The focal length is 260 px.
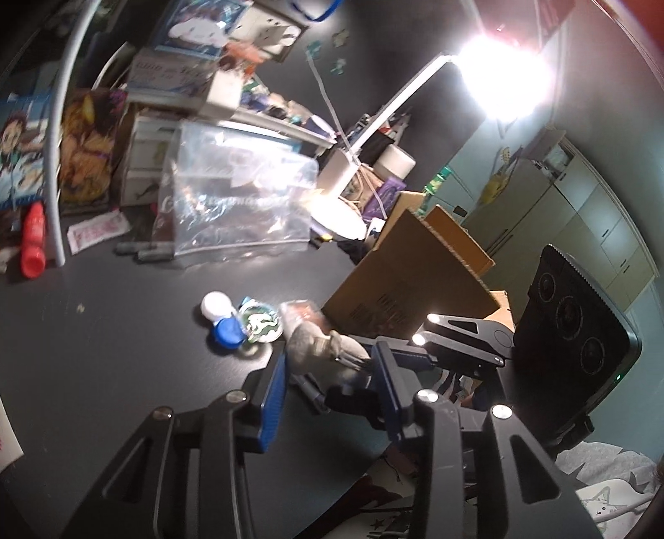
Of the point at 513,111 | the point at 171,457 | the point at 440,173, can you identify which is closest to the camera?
the point at 171,457

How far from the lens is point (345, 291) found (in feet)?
1.019

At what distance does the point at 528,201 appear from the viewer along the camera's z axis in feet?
6.556

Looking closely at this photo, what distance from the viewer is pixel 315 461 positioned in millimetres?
184

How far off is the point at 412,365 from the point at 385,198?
572 millimetres

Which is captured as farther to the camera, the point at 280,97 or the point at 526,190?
the point at 526,190

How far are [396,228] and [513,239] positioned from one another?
2.659 metres

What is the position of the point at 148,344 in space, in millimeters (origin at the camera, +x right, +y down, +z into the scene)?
(-160, 64, 175)

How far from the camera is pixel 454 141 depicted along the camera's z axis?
22.57 inches

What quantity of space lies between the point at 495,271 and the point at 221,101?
2.825m

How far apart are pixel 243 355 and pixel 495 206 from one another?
9.200ft

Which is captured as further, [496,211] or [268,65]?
[496,211]

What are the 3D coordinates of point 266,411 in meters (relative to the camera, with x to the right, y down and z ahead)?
(-0.022, 0.046, 0.073)

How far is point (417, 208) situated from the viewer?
0.372 metres

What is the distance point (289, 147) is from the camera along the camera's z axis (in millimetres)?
353

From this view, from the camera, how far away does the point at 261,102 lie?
282mm

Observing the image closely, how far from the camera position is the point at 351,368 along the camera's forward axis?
11.6cm

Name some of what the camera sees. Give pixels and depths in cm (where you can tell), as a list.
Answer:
- lit desk lamp (500, 69)
- red bottle (34, 241)
- cardboard box (412, 283): 25.6 cm
- round green badge (261, 322): 24.1 cm
- clear plastic bag (240, 199)
- small grey-white soft toy (320, 345): 11.7 cm
